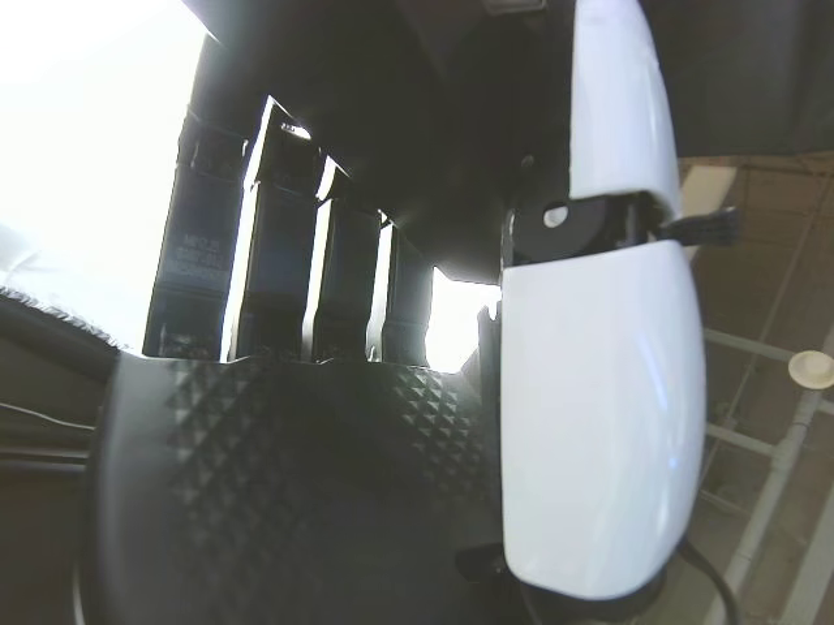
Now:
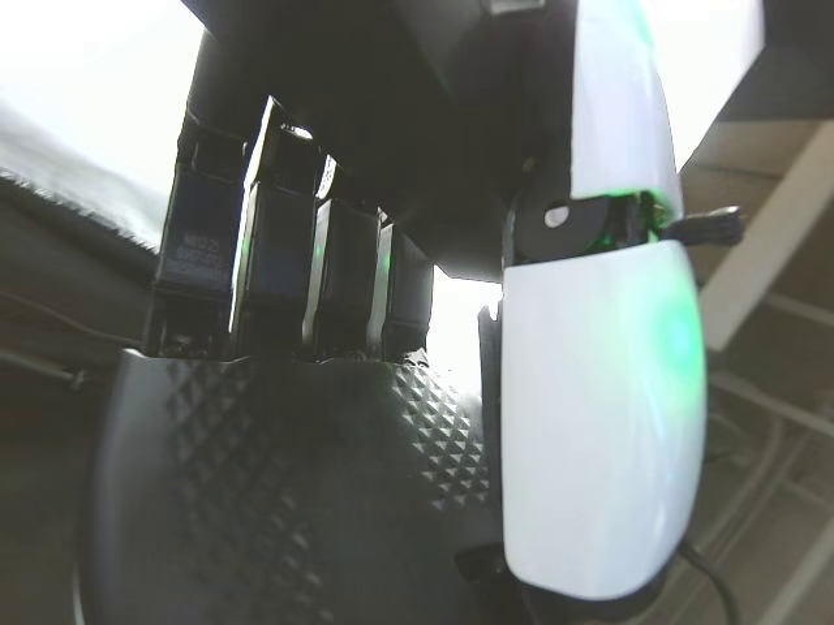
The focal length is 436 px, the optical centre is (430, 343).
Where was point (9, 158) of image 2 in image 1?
out of view
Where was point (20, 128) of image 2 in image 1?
out of view
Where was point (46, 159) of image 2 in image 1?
out of view
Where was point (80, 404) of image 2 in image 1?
out of view
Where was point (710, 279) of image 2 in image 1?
hidden
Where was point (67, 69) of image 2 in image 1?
out of view
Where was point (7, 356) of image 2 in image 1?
out of view
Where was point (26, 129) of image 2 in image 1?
out of view
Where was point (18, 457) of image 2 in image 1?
out of view
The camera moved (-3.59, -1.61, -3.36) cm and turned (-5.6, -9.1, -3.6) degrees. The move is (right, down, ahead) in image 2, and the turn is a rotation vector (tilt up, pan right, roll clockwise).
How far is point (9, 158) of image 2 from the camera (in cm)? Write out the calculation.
In image 1: out of view, so can't triangulate
Estimated depth: about 29.4 cm
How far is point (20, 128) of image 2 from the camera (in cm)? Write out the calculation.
In image 1: out of view, so can't triangulate
Estimated depth: about 28.8 cm
